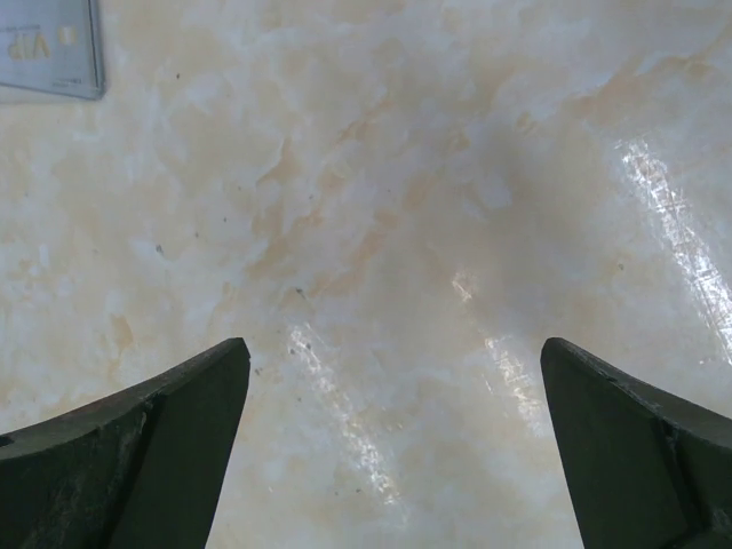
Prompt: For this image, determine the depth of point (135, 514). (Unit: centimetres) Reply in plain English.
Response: From the viewpoint of this photo, point (135, 514) is 8.8cm away.

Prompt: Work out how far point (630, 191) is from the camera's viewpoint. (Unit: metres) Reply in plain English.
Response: Point (630, 191) sits 0.188m from the camera.

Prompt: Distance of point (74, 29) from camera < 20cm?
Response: No

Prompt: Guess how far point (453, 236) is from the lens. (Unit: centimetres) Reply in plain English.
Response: Measured from the camera, point (453, 236) is 21.6cm away.

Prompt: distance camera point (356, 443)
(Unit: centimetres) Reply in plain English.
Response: The z-distance from the camera to point (356, 443) is 25.2cm.

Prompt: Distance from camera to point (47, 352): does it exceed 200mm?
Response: Yes

